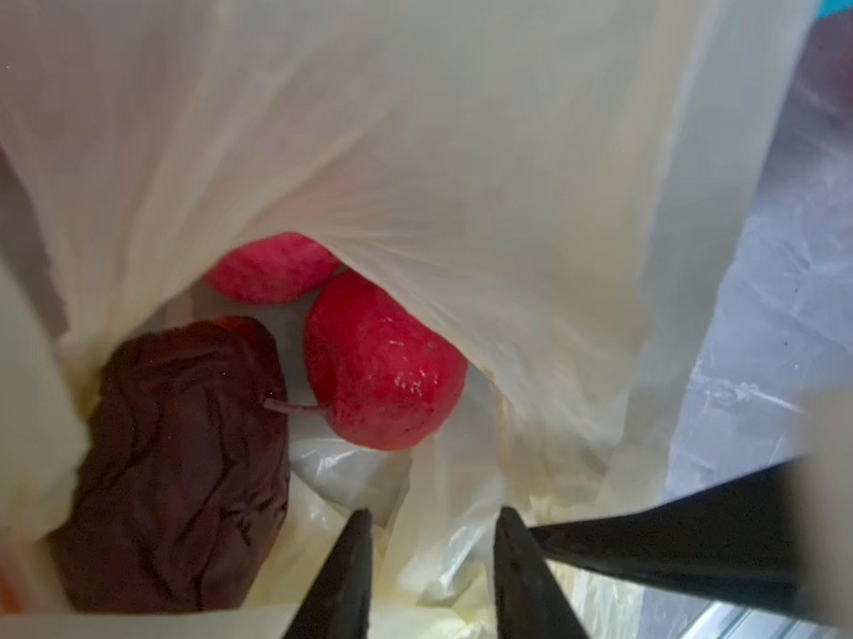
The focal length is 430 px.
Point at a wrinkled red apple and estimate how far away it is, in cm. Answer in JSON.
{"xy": [388, 372], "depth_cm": 14.5}
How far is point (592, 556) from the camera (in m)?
0.11
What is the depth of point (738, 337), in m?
0.26
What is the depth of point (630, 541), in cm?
10.5
